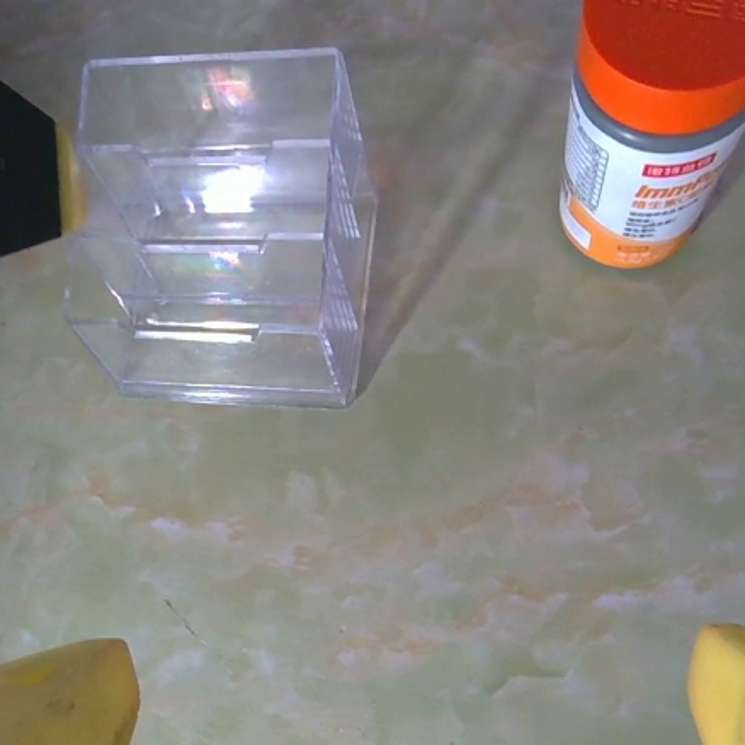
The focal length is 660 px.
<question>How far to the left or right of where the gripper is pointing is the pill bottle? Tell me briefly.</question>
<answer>From here, 6.6 centimetres to the right.</answer>
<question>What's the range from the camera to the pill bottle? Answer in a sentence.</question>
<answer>The camera is 16.2 centimetres from the pill bottle.</answer>
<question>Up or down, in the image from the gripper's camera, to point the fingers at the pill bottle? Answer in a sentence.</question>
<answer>It has to go up to point at the pill bottle.</answer>
